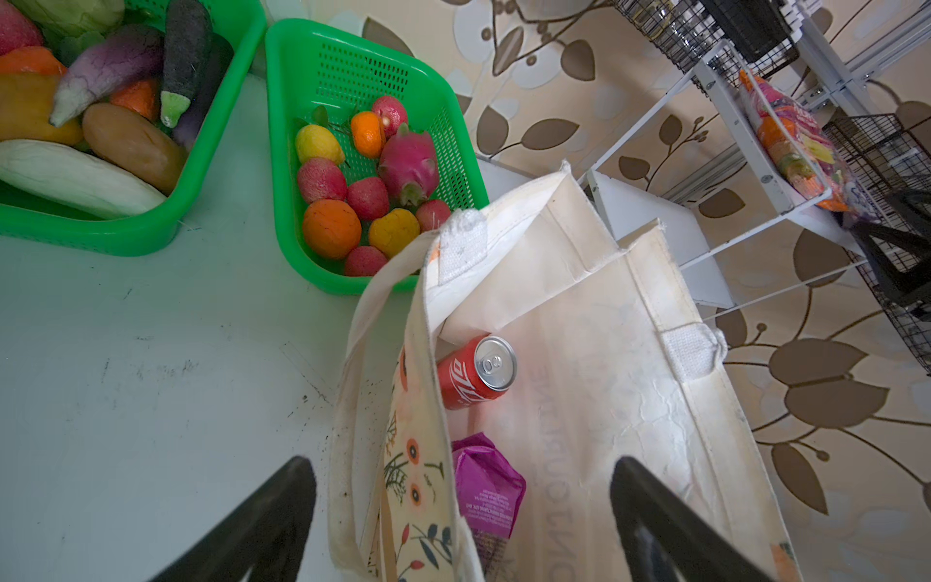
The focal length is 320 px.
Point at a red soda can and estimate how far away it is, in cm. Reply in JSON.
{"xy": [476, 370], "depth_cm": 32.6}
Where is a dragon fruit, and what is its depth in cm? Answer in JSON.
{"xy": [409, 170], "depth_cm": 43.2}
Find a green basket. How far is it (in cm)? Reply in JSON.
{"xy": [331, 69], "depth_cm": 47.8}
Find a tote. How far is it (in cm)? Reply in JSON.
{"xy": [622, 386], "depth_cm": 27.5}
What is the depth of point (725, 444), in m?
0.225
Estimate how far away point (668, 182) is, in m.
0.829
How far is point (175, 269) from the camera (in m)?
0.335
